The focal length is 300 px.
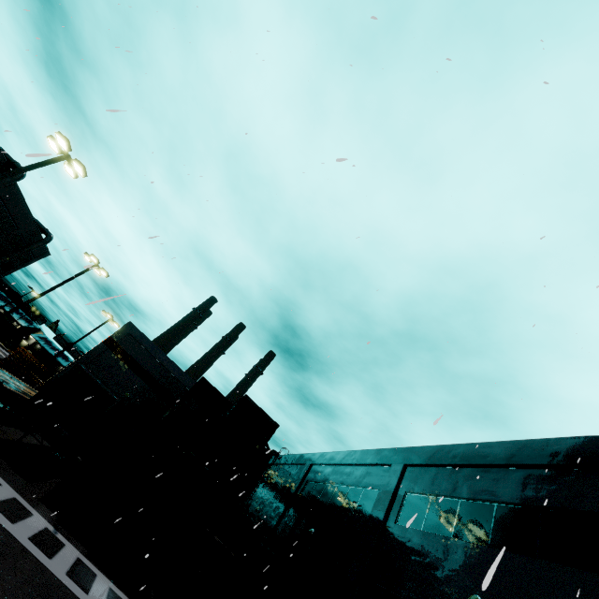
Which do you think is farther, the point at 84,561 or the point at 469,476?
the point at 469,476

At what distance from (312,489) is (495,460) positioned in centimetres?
1431

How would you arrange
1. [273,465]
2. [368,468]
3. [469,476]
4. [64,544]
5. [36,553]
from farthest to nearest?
[273,465]
[368,468]
[469,476]
[64,544]
[36,553]

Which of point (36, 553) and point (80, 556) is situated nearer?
point (36, 553)

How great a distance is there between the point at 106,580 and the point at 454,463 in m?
13.5

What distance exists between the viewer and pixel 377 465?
1725 centimetres

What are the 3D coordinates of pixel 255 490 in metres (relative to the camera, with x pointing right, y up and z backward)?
(-4.38, -18.86, -29.52)

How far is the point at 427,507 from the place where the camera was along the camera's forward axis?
12680mm

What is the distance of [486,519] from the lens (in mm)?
10391

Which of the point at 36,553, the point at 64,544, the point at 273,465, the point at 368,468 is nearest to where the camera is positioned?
the point at 36,553

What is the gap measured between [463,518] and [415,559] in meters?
2.40

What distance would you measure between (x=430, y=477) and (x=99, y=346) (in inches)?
1275

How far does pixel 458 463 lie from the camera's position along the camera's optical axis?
12.6 metres

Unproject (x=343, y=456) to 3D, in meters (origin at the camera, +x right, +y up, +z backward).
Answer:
(3.04, -10.93, -20.89)

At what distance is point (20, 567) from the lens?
6.88m

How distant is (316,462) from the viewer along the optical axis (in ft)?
76.8

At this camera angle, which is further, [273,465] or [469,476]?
[273,465]

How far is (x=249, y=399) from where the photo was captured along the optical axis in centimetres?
1634

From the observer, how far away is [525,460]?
34.3 ft

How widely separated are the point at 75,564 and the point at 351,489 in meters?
13.7

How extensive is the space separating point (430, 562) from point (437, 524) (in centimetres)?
137

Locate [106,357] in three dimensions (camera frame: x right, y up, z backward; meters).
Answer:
(-20.25, -6.13, -31.38)

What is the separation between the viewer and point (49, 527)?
32.2ft
